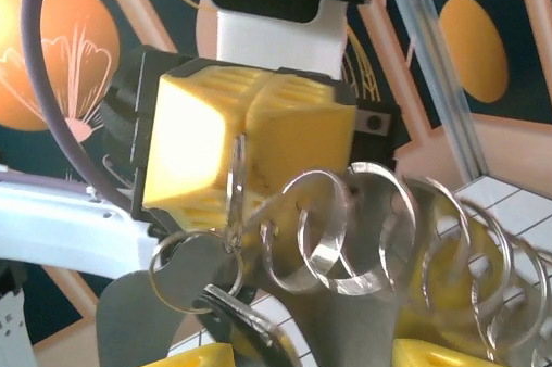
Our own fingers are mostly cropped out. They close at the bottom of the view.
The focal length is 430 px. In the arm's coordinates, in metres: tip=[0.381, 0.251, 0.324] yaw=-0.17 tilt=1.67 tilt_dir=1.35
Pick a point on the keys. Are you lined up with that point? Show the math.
Keys: pixel (265, 364)
Spot straight below the gripper: (312, 363)
Gap right in the picture ≈ -0.009 m
Gap up in the picture ≈ -0.003 m
Picture right, in the arm's axes = (cos(yaw), sin(yaw)) = (cos(-0.17), sin(-0.17)) = (0.986, -0.169)
Picture up, in the arm's axes = (-sin(yaw), cos(yaw)) = (0.169, 0.986)
Move = gap right × picture right + gap up × picture up = -0.009 × (0.986, -0.169) + (-0.003) × (0.169, 0.986) = (-0.009, -0.001) m
Target = tip + move = (0.381, 0.251) + (-0.009, -0.001) = (0.372, 0.250) m
Distance to move = √((-0.009)² + (-0.001)²) = 0.009 m
Lined up (within 0.02 m)? 0.009 < 0.02, so yes
